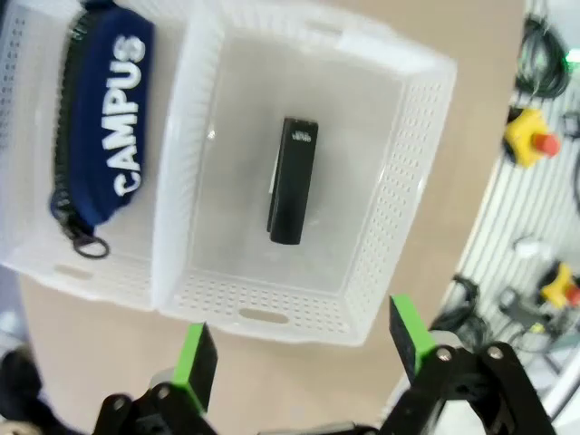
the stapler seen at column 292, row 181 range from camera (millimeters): 287
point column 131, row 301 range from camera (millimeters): 291
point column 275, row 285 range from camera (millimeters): 375
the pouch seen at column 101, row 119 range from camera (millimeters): 238
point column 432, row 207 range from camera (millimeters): 356
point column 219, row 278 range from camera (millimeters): 363
